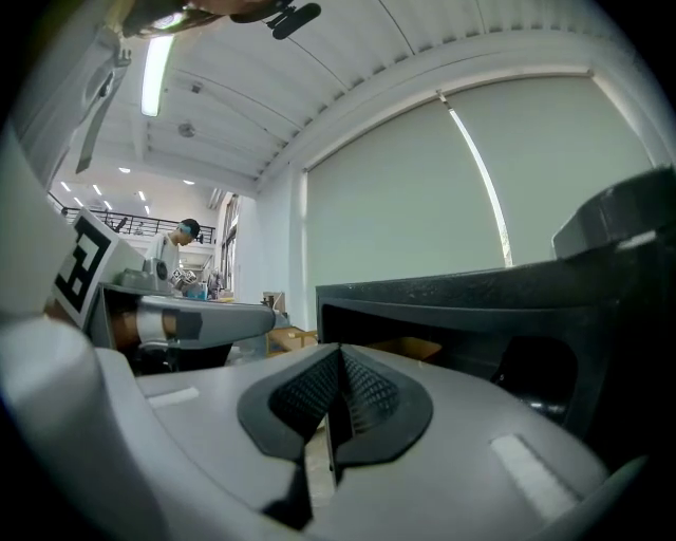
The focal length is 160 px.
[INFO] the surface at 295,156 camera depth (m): 1.7
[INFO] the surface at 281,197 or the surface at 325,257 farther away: surface at 281,197
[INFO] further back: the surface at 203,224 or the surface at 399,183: surface at 203,224
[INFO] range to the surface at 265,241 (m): 2.0
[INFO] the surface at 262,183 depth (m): 2.2
